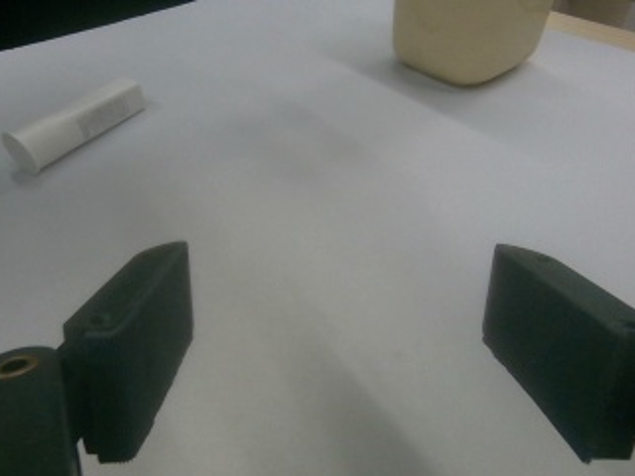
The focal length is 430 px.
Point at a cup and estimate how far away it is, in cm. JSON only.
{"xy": [469, 36], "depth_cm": 26.4}
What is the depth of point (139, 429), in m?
0.072
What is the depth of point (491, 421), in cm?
14.1
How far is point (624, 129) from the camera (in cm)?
25.1
